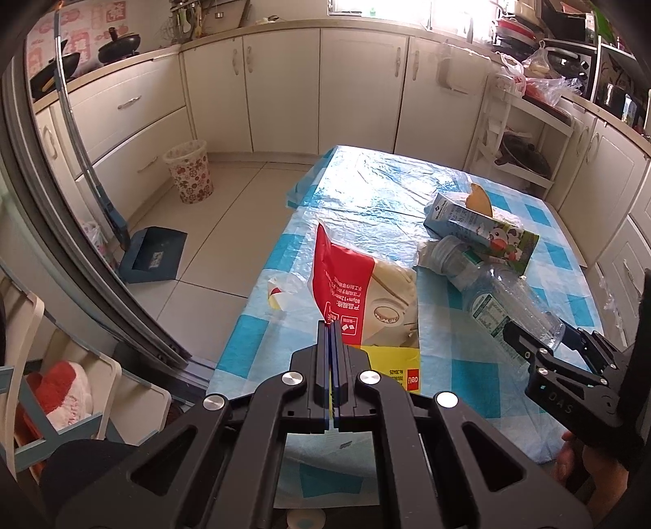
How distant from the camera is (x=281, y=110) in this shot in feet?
3.38

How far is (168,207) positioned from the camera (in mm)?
1037

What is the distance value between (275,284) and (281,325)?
1.77 inches

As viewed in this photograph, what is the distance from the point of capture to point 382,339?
142 millimetres

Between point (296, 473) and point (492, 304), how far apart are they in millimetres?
208

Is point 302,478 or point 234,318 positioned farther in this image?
point 234,318

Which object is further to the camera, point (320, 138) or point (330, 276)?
point (320, 138)

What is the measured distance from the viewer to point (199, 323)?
666mm

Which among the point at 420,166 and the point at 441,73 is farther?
the point at 441,73

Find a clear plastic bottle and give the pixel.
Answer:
(505, 297)

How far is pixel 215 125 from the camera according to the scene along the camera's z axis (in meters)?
1.12

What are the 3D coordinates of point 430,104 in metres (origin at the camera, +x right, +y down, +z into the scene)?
(0.459, -0.691, 0.852)

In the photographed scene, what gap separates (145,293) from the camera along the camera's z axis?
2.359 feet

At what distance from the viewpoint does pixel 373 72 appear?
813mm

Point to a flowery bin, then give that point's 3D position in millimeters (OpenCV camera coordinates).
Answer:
(189, 171), at (-587, -406, 930)

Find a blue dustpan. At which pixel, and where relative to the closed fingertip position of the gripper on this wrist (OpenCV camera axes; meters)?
[153,254], offset (-0.669, -0.071, 0.686)

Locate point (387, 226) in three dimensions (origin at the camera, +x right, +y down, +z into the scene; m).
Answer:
(0.079, -0.047, 0.306)

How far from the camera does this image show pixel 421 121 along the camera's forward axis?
0.92 m

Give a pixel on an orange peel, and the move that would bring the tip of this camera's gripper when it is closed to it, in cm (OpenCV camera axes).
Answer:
[480, 200], offset (17.8, -10.8, 10.7)

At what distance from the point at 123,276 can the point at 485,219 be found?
102.3 cm

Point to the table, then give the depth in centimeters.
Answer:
(468, 379), 17.8 centimeters

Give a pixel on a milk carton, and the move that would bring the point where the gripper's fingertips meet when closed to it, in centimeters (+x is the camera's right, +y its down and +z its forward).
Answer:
(480,232), offset (15.1, -6.5, 7.6)

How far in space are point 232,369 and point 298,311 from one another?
0.08 m
